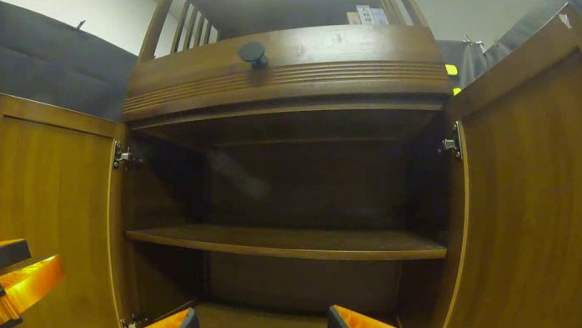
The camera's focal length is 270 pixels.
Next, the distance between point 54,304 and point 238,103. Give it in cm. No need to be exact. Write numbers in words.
forty centimetres
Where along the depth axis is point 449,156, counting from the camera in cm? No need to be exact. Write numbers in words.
twenty-eight centimetres
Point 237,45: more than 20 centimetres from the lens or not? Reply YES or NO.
YES
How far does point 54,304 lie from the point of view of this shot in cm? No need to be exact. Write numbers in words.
twenty centimetres
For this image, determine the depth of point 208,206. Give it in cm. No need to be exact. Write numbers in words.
sixty-three centimetres
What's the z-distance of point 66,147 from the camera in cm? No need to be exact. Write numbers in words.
twenty-six centimetres
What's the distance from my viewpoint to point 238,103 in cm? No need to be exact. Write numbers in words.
thirty-four centimetres
